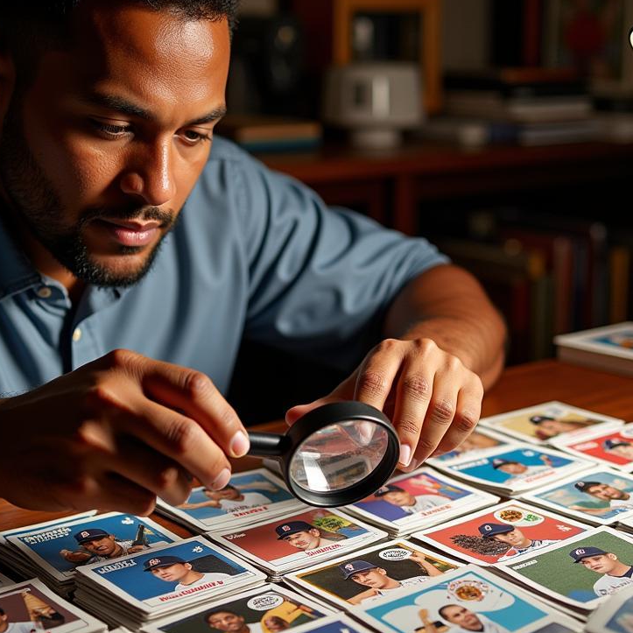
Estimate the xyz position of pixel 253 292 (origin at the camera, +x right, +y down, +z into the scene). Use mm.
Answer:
(-102, -38, 1802)

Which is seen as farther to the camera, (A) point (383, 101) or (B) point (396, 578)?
(A) point (383, 101)

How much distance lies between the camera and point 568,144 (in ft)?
9.50

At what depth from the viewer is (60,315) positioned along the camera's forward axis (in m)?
1.51

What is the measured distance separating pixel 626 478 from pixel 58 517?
1.99 feet

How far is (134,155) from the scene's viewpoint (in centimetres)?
132

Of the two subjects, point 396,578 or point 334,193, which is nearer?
point 396,578

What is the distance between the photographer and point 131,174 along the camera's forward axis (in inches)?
51.9

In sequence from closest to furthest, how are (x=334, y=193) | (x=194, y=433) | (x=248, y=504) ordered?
1. (x=194, y=433)
2. (x=248, y=504)
3. (x=334, y=193)

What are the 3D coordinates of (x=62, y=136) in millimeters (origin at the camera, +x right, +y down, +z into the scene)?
(-304, -216, 1330)

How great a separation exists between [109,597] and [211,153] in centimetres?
97

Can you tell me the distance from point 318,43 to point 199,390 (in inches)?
82.2

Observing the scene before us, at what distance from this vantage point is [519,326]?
283cm

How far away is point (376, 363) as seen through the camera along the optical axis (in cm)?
119

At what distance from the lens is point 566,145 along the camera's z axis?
286 centimetres

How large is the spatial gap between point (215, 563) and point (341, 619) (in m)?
0.15

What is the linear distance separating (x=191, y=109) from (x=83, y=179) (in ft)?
0.51

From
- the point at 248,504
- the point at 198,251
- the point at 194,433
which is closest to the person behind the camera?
the point at 194,433

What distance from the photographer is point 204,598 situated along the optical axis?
91cm

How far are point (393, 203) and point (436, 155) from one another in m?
0.17

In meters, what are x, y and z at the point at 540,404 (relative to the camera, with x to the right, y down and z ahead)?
(0.30, 0.12, 1.49)

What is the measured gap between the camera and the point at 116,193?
4.40ft

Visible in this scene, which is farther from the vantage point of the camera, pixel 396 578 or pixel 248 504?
pixel 248 504
